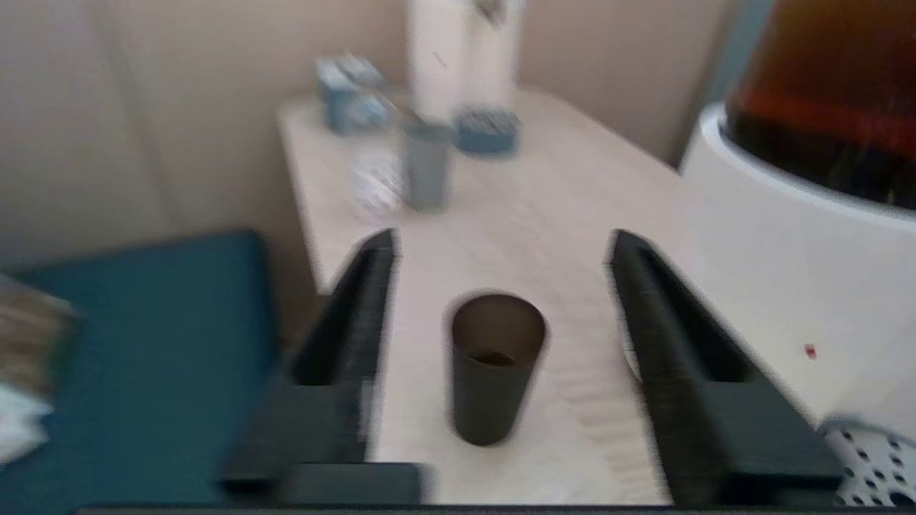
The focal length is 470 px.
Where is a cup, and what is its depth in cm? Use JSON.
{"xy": [494, 368], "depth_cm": 32.0}
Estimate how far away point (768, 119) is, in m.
0.296
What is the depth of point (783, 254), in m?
0.288
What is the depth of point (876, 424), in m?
0.367
